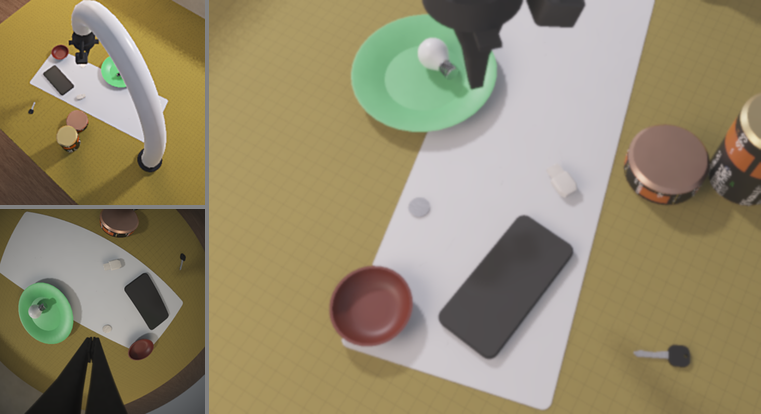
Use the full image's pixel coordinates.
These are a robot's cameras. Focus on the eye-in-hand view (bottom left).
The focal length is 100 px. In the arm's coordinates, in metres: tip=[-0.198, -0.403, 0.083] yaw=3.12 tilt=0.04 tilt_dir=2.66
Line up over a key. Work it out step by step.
Key: at (183, 259)
Where the gripper would land: (97, 301)
Gap right in the image ≈ 0.241 m
Gap up in the image ≈ 0.125 m
Image right, in the arm's axes = (cos(yaw), sin(yaw)) = (cos(3.12), sin(3.12)) = (-1.000, 0.022)
Image up, in the arm's axes = (-sin(yaw), cos(yaw)) = (-0.022, -1.000)
Move = gap right * image right + gap up * image up = 0.241 * (-1.000, 0.022) + 0.125 * (-0.022, -1.000) = (-0.244, -0.120) m
Goal = tip + move = (-0.198, -0.403) + (-0.244, -0.120) = (-0.442, -0.523) m
Distance to move = sqrt((-0.244)^2 + (-0.120)^2) = 0.272 m
Lined up already (within 0.02 m)? 0.272 >= 0.02, so no
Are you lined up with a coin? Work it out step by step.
Coin: at (106, 329)
Where the gripper would land: (97, 301)
Gap right in the image ≈ 0.024 m
Gap up in the image ≈ -0.073 m
Image right, in the arm's axes = (cos(yaw), sin(yaw)) = (cos(3.12), sin(3.12)) = (-1.000, 0.022)
Image up, in the arm's axes = (-sin(yaw), cos(yaw)) = (-0.022, -1.000)
Move = gap right * image right + gap up * image up = 0.024 * (-1.000, 0.022) + (-0.073) * (-0.022, -1.000) = (-0.022, 0.074) m
Goal = tip + move = (-0.198, -0.403) + (-0.022, 0.074) = (-0.220, -0.329) m
Distance to move = sqrt((-0.022)^2 + 0.074^2) = 0.077 m
Lined up (within 0.02 m)? 0.077 >= 0.02, so no
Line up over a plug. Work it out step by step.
Plug: at (112, 265)
Where the gripper would land: (97, 301)
Gap right in the image ≈ 0.035 m
Gap up in the image ≈ 0.083 m
Image right, in the arm's axes = (cos(yaw), sin(yaw)) = (cos(3.12), sin(3.12)) = (-1.000, 0.022)
Image up, in the arm's axes = (-sin(yaw), cos(yaw)) = (-0.022, -1.000)
Move = gap right * image right + gap up * image up = 0.035 * (-1.000, 0.022) + 0.083 * (-0.022, -1.000) = (-0.037, -0.082) m
Goal = tip + move = (-0.198, -0.403) + (-0.037, -0.082) = (-0.235, -0.485) m
Distance to move = sqrt((-0.037)^2 + (-0.082)^2) = 0.090 m
Lined up already (within 0.02 m)? 0.090 >= 0.02, so no
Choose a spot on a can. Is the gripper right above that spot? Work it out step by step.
Can: at (119, 222)
Where the gripper would land: (97, 301)
Gap right in the image ≈ 0.048 m
Gap up in the image ≈ 0.178 m
Image right, in the arm's axes = (cos(yaw), sin(yaw)) = (cos(3.12), sin(3.12)) = (-1.000, 0.022)
Image up, in the arm's axes = (-sin(yaw), cos(yaw)) = (-0.022, -1.000)
Move = gap right * image right + gap up * image up = 0.048 * (-1.000, 0.022) + 0.178 * (-0.022, -1.000) = (-0.052, -0.177) m
Goal = tip + move = (-0.198, -0.403) + (-0.052, -0.177) = (-0.250, -0.580) m
Distance to move = sqrt((-0.052)^2 + (-0.177)^2) = 0.184 m
Lined up (within 0.02 m)? 0.184 >= 0.02, so no
